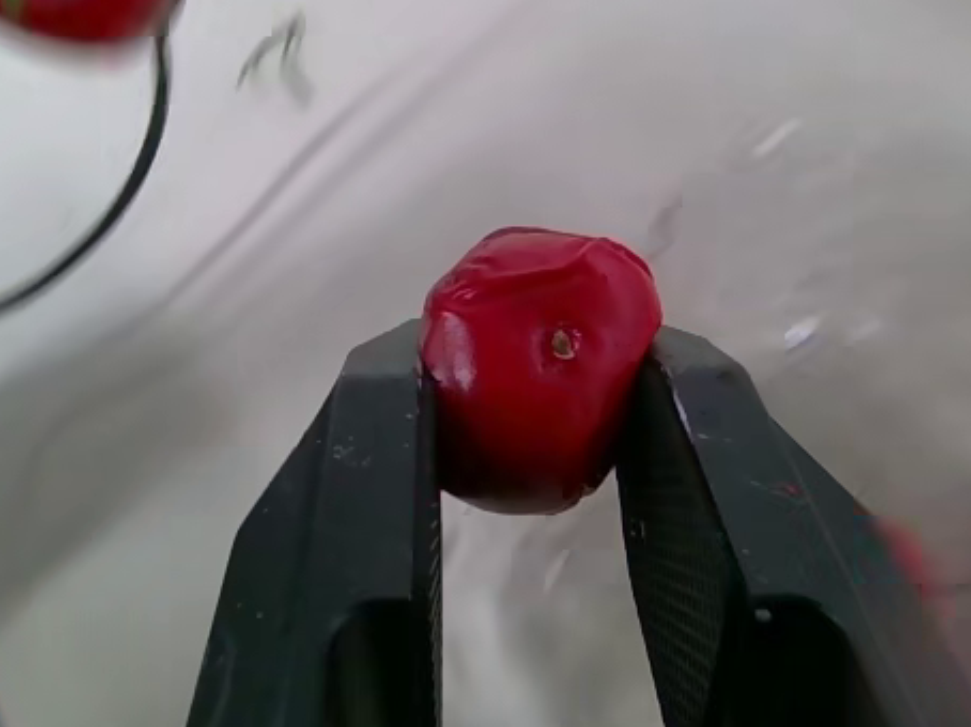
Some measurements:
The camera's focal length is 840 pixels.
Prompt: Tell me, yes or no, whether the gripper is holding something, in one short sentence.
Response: Yes, the gripper is holding a round red object.

Prompt: How wide is the single loose cherry seen at (540,364) where the fingers would close on it? Use cm.
Response: Looks like 2.0 cm.

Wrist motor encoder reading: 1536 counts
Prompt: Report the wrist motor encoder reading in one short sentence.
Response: The wrist motor encoder reads 1536 counts.

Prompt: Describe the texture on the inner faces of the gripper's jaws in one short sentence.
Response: The inner faces have a fine, grid-like texture.

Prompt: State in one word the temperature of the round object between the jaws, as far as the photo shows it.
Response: Unknown

